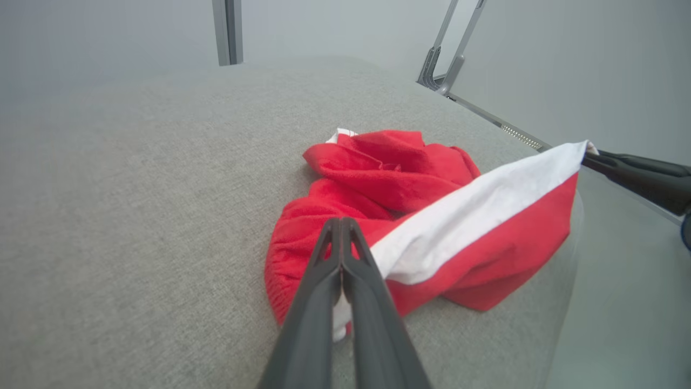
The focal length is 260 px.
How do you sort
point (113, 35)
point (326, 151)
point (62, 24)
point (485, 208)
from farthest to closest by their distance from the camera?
1. point (113, 35)
2. point (62, 24)
3. point (326, 151)
4. point (485, 208)

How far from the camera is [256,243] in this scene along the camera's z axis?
16.3 cm

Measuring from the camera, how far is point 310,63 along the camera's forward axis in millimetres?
423

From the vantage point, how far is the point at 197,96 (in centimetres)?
26.6

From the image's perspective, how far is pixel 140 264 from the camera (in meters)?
0.14

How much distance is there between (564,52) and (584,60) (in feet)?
0.22

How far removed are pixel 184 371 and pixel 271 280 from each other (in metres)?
0.05

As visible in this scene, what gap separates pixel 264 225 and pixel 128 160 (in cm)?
11.1

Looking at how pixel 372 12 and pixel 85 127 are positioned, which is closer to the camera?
pixel 85 127

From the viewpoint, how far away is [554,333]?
0.640 ft

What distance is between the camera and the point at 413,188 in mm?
158

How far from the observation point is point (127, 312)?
122 millimetres

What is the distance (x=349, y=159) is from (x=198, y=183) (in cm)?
10.7

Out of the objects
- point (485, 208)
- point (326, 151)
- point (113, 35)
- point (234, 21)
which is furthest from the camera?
point (234, 21)

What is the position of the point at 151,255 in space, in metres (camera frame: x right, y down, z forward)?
(-0.106, 0.027, 0.142)

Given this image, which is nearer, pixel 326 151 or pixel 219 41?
pixel 326 151

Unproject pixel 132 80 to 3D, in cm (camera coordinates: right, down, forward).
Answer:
(-22.3, -13.1, 26.7)

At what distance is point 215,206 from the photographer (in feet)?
0.57

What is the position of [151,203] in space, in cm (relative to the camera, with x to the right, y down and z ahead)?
(-12.1, -0.1, 16.3)

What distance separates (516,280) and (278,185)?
0.17 meters

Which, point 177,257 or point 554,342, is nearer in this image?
point 177,257

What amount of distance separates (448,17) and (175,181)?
4.545 feet

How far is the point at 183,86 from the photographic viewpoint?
0.905 ft
